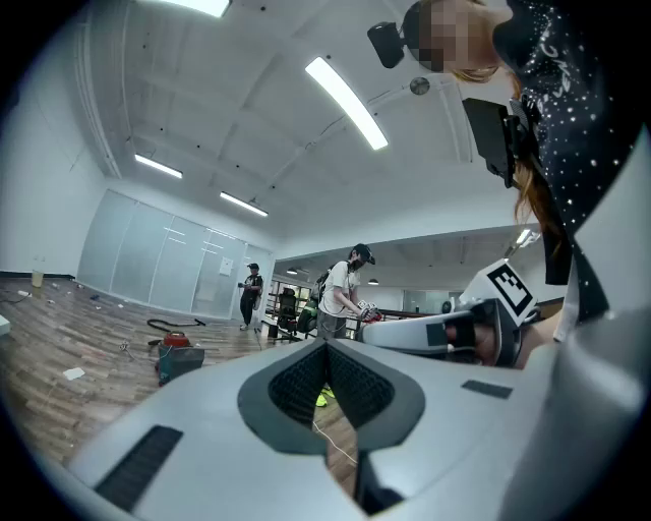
Say how much deeper the surface at (236, 312) sits than the surface at (220, 340).
[A] 1.84 meters
[B] 3.85 meters

[A] 1.84 meters

the depth at the surface at (288, 190)?
[A] 6.76 meters
[B] 2.41 meters
[C] 4.04 meters

[C] 4.04 meters

How far does the surface at (361, 222) sit from the surface at (288, 190)?
[A] 10.48 meters
[B] 4.94 meters
[C] 2.32 meters
[D] 1.09 meters

[C] 2.32 meters

What depth would a depth sensor at the camera report for the surface at (231, 346)?
[A] 1.41 meters
[B] 2.19 meters

[B] 2.19 meters

How far from the camera would you say the surface at (363, 233) is?
[A] 3.02 meters
[B] 6.20 meters

[A] 3.02 meters

Along the viewing direction, how far away is the surface at (361, 222)?
[A] 3.13 meters
[B] 1.48 meters

[A] 3.13 meters

So is the surface at (272, 150) further from the camera than 1.2 meters, would you say?
[A] No
[B] Yes

[B] Yes

